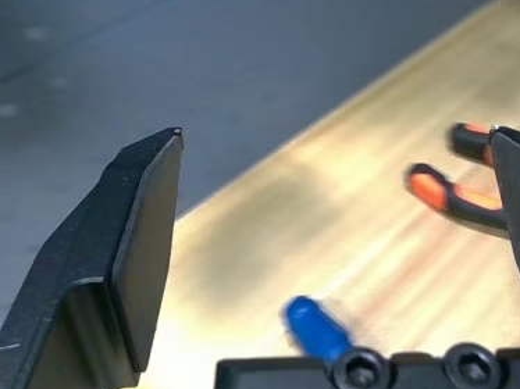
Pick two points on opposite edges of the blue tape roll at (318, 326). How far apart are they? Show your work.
True span ≈ 1.8 cm
Opposite edges: (300, 345), (329, 316)
Span in pixels = √((329 - 300)² + (345 - 316)²) = 41 px
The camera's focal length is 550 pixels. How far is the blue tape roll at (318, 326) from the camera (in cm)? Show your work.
Distance from the camera = focal length · true span / span in pixels = 550 · 1.8 / 41 = 24.1 cm
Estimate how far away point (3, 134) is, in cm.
23.3
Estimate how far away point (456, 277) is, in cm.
28.3
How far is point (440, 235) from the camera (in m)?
0.303
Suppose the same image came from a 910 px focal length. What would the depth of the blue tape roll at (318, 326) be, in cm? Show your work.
Distance from the camera = focal length · true span / span in pixels = 910 · 1.8 / 41 = 40.0 cm
